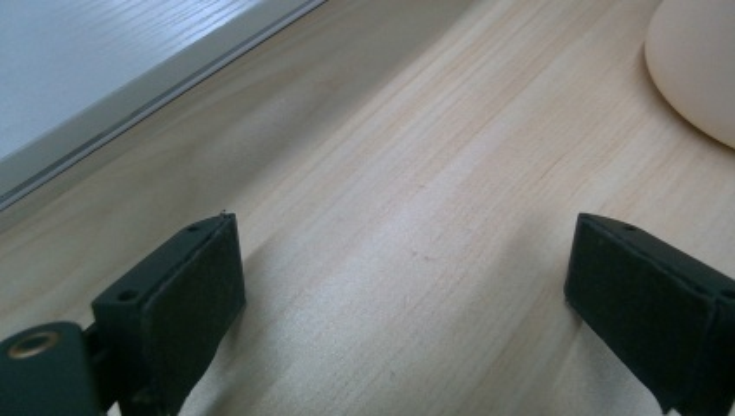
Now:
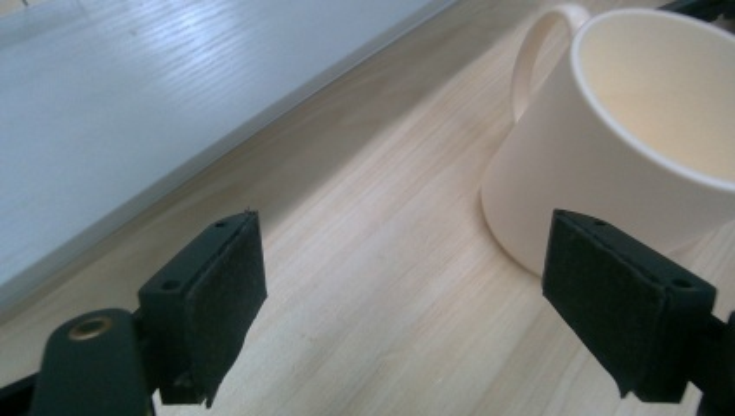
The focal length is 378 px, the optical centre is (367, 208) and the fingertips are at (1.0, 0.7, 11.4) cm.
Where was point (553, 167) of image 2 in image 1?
out of view
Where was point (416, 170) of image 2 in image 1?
[540, 40]
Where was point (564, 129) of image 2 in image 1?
out of view
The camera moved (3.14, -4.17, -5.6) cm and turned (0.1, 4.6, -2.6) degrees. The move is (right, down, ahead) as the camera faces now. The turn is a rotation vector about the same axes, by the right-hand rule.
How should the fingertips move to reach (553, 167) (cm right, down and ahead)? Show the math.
Same point in image 1: out of view, so can't triangulate
Depth ≈ 13.4 cm
Right of the camera = (x - centre x) × depth / focal length = (553 - 367) × 13.4 / 378 = 6.6 cm
Down from the camera = (y - centre y) × depth / focal length = (167 - 208) × 13.4 / 378 = -1.5 cm
From the fingertips = (right, down, depth) - fingertips = (6.6, -1.5, 13.4) - (1.0, 0.7, 11.4) = (5.6, -2.2, 2.0) cm
Between the fingers? no
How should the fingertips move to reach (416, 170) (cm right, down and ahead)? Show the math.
Same point in image 1: (540, 40)
Lens distortion: small
Without the rotation = (540, 40) rotated by (-0.1, -4.6, 2.6) degrees = (511, 53)
Parallax in y = 53 - 170 = -117 px
Pixels from centre = 53 - 208 = -155 px
Depth = (focal length × move down - pixels from centre × move ahead) / parallax = (378 × (-4.17) - (-155) × (-5.6)) / (-117) = (-1576.26 - 868) / (-117) = -2444.26 / (-117) = 20.9 cm
Right of the camera = (x - centre x) × depth / focal length = (416 - 367) × 20.9 / 378 = 2.7 cm
Down from the camera = (y - centre y) × depth / focal length = (170 - 208) × 20.9 / 378 = -2.1 cm
From the fingertips = (right, down, depth) - fingertips = (2.7, -2.1, 20.9) - (1.0, 0.7, 11.4) = (1.7, -2.8, 9.5) cm
Between the fingers? no
